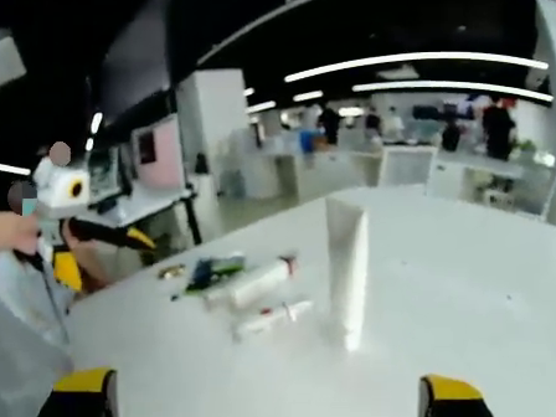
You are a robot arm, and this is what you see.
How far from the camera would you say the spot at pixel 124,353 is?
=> Approx. 311 millimeters
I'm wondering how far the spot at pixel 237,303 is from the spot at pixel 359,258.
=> Approx. 227 millimeters
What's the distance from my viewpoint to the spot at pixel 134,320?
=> Approx. 393 millimeters
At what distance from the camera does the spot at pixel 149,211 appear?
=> Approx. 692 millimeters
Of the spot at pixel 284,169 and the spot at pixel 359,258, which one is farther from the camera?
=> The spot at pixel 284,169
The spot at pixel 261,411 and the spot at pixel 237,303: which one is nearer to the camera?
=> The spot at pixel 261,411
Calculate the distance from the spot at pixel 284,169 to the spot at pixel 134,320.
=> Approx. 3800 millimeters
